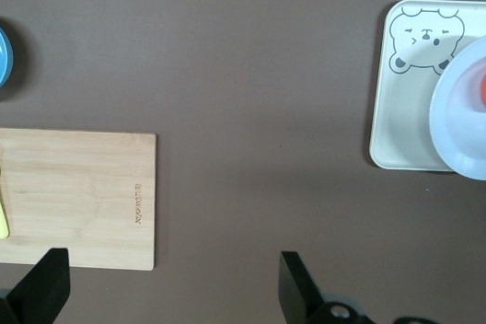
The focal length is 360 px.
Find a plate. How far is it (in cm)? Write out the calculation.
Pixel: (458, 113)
Edge pixels: (458, 54), (458, 173)
Size in the image = 173 - 54 = 119 px
Real size: about 18.8 cm
Distance = focal length * real size / size in the image = 360 * 18.8 / 119 = 56.9 cm
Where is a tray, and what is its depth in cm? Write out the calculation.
Pixel: (428, 31)
Edge pixels: (419, 170), (439, 0)
Size in the image = sqrt((439 - 419)^2 + (170 - 0)^2) = 171 px
Real size: about 27.0 cm
Distance = focal length * real size / size in the image = 360 * 27.0 / 171 = 56.8 cm
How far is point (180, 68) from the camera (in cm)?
56.8
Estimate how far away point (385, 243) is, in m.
0.612
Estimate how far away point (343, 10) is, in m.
0.550
